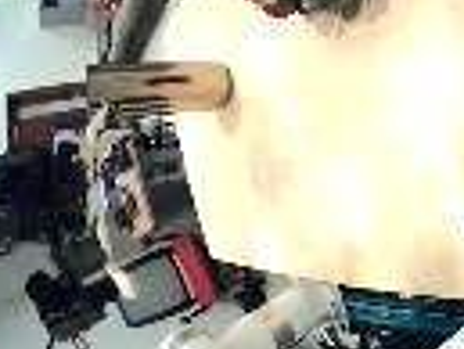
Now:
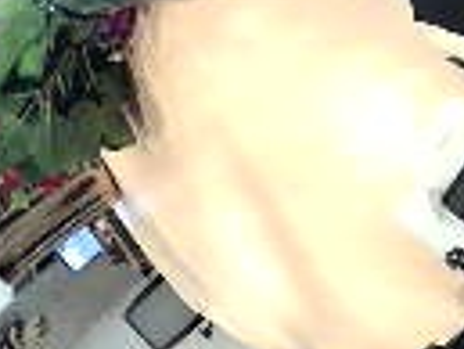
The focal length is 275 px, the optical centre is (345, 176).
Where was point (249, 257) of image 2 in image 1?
[409, 100]
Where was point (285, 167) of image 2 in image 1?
out of view
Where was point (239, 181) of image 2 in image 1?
[438, 38]
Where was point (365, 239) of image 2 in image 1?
out of view
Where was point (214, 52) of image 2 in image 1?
out of view
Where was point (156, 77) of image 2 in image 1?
out of view
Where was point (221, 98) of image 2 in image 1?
out of view
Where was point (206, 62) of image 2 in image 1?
out of view
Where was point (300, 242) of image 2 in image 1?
out of view
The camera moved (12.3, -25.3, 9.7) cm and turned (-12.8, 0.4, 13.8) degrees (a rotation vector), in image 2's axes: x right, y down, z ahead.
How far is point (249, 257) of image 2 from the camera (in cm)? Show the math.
In image 1: (409, 100)
Lens distortion: too large to triangulate
Depth by eye: about 21.3 cm
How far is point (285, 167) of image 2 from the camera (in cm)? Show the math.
In image 1: out of view, so can't triangulate
Depth by eye: about 12.8 cm
